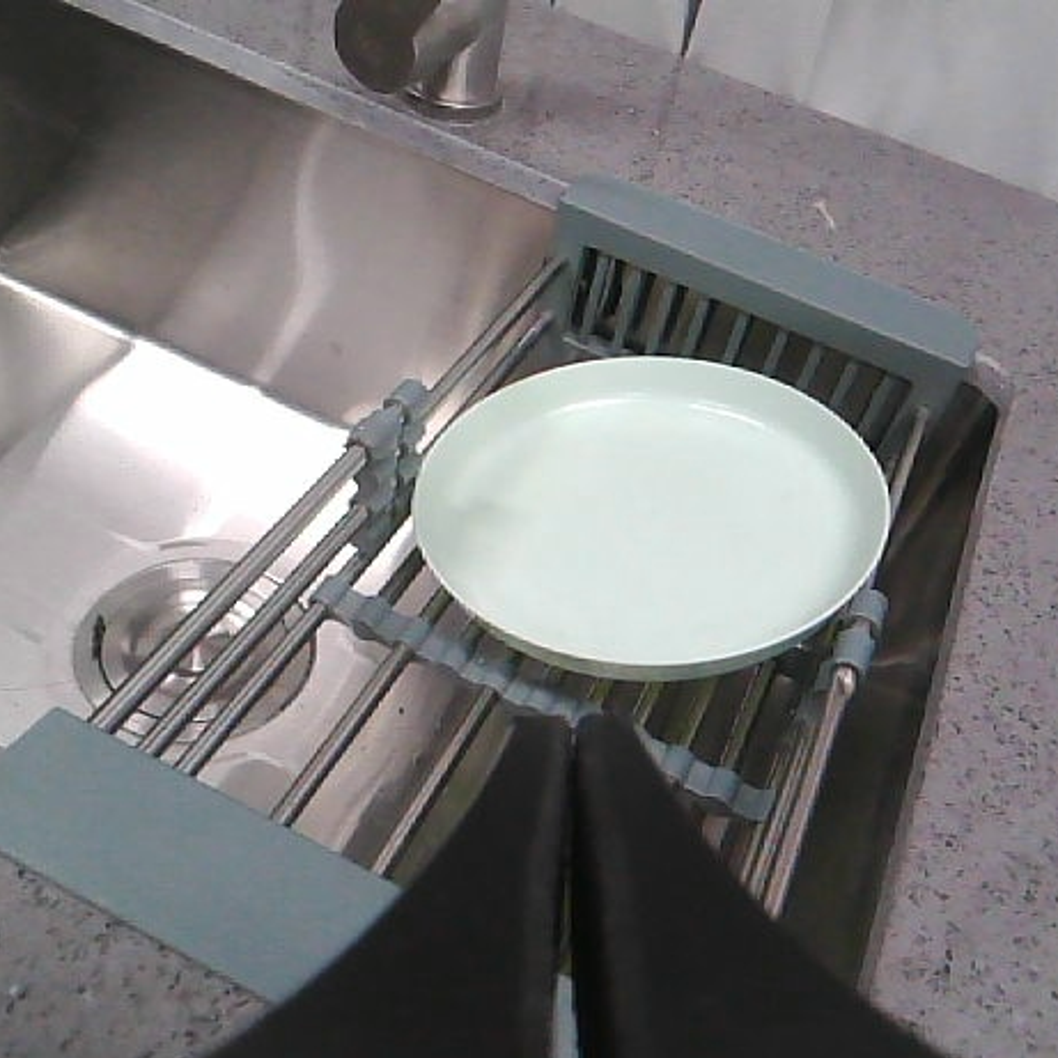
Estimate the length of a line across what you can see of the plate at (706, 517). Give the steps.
Real span ≈ 17.6 cm
Endpoints: (414, 517), (889, 517)
Apparent span = 889 - 414 = 475 px
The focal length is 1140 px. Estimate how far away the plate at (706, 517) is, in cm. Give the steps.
Depth = focal length * real span / apparent span = 1140 * 17.6 / 475 = 42.2 cm
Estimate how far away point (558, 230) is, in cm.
51.4
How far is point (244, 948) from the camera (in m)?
0.25
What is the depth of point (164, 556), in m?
0.58
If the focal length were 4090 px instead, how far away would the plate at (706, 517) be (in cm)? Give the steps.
Depth = focal length * real span / apparent span = 4090 * 17.6 / 475 = 151.5 cm
